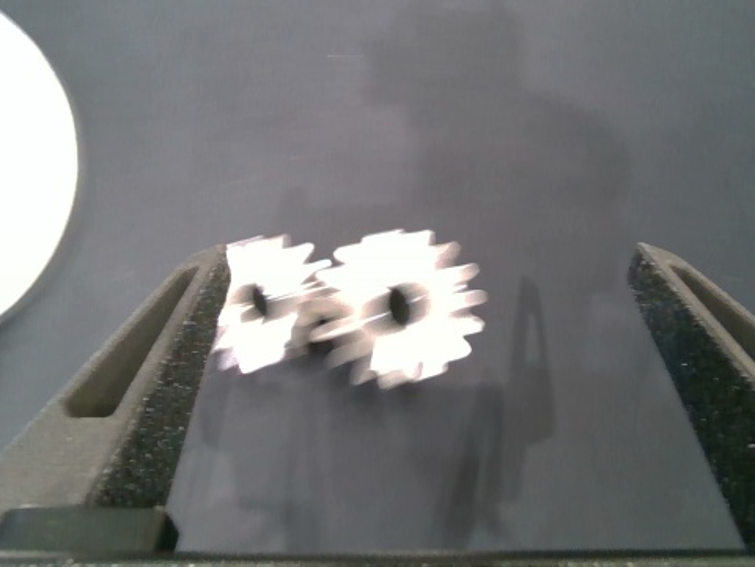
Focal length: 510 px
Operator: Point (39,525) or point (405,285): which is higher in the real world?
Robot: point (39,525)
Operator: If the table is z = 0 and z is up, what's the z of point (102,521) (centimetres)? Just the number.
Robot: 13.0
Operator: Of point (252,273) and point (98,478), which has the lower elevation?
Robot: point (252,273)
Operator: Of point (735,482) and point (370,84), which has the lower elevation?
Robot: point (370,84)
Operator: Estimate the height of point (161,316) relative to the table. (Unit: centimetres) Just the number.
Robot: 9.3
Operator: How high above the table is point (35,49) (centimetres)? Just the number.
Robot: 0.0
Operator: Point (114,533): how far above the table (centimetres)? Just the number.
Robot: 13.2
